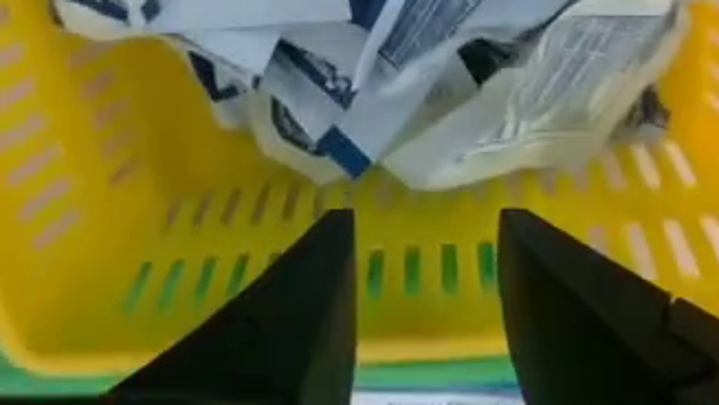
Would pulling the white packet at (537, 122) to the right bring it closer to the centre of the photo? no
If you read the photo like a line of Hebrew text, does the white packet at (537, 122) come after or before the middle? before
